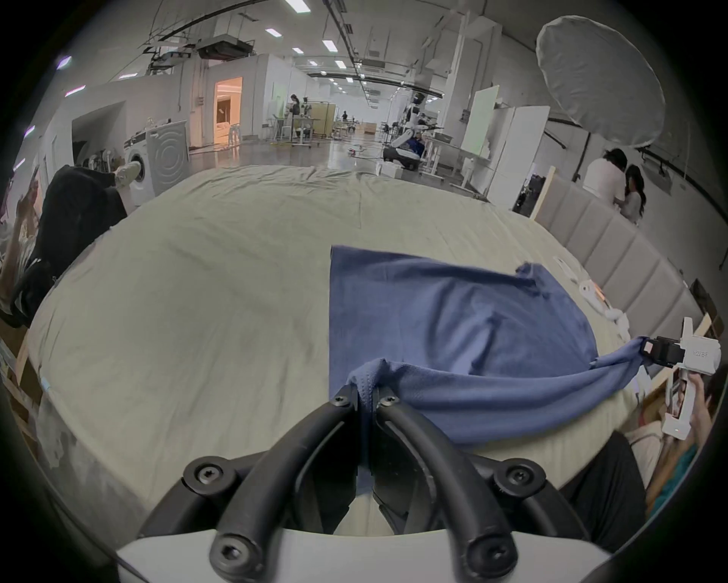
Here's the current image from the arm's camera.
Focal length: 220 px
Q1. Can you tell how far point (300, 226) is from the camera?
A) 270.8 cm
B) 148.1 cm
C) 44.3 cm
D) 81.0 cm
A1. C) 44.3 cm

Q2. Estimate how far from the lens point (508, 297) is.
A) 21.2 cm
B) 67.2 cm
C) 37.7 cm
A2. C) 37.7 cm

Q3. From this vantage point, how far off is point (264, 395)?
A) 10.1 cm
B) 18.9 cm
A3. B) 18.9 cm

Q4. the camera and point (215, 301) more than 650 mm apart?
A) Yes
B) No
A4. B) No

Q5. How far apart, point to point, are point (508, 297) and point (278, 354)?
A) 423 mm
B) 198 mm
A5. A) 423 mm

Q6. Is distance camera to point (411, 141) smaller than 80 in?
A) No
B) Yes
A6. A) No

